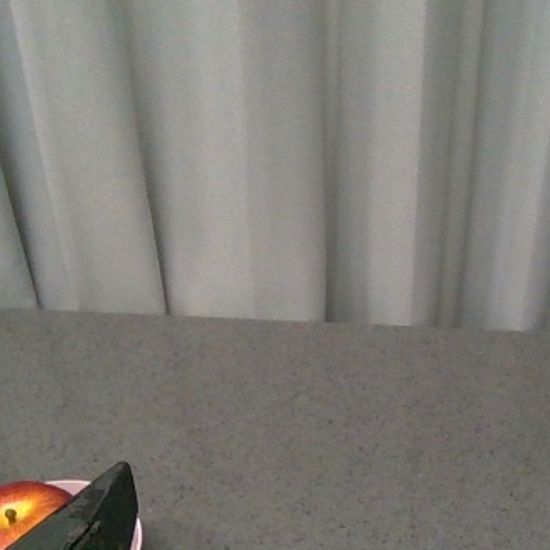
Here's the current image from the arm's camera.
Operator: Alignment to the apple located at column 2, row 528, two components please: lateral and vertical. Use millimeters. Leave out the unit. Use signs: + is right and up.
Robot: (-186, -194)
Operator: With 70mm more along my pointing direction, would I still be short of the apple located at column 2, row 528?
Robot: Yes
